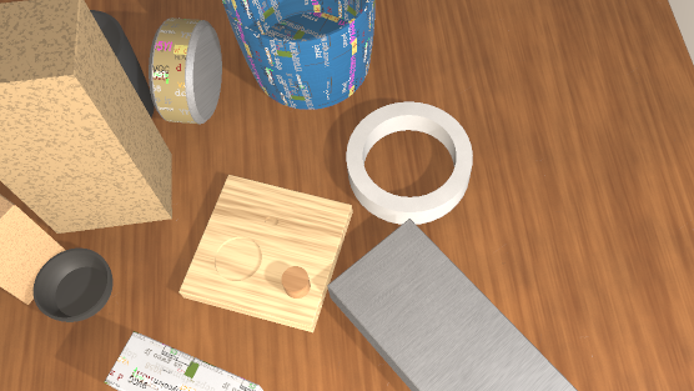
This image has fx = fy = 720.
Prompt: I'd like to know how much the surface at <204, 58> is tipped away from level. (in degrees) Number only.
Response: 90

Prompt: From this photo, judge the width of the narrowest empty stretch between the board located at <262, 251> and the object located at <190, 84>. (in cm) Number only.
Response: 5.0

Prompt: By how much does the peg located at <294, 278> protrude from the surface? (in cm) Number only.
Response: 1.7

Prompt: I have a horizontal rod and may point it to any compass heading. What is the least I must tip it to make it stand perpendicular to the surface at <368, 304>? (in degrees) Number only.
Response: 90

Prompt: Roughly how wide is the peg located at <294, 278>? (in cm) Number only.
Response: 2.0

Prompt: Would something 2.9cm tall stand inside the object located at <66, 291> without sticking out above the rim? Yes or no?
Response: No.

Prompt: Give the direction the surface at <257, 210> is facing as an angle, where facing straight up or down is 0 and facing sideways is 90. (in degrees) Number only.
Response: 0

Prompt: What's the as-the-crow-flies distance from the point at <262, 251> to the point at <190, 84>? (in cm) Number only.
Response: 14.1

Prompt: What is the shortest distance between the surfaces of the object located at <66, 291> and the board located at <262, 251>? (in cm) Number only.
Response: 4.9

